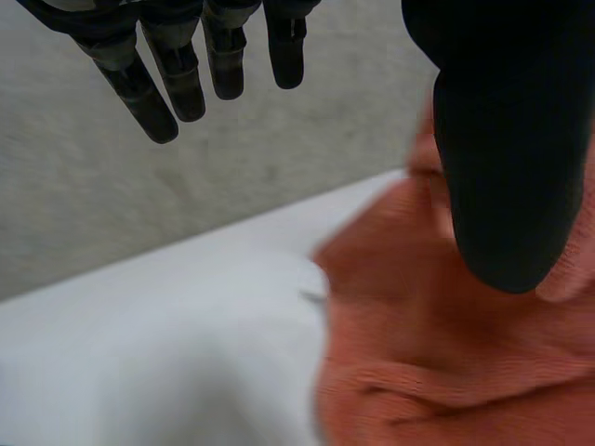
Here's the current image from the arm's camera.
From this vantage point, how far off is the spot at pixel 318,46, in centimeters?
68.9
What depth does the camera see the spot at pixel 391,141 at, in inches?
33.5
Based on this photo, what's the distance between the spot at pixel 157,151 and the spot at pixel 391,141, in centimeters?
52.6
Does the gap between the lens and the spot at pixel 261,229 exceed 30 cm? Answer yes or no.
Yes.
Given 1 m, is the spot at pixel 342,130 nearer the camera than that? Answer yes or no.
Yes.
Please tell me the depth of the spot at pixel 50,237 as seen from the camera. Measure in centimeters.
52.0
